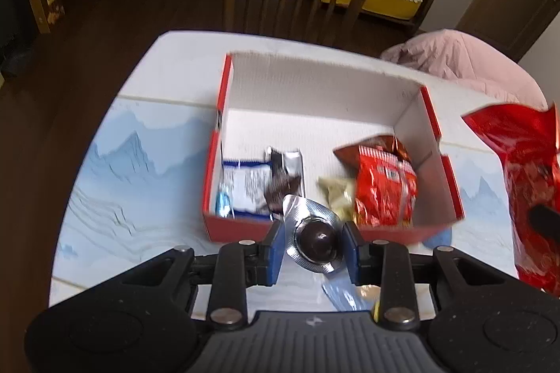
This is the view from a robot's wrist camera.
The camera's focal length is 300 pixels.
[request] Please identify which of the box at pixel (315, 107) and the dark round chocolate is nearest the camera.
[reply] The dark round chocolate.
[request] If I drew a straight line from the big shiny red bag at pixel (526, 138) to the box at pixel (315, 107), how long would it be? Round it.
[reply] About 32 centimeters.
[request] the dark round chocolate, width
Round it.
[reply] About 2 centimeters.
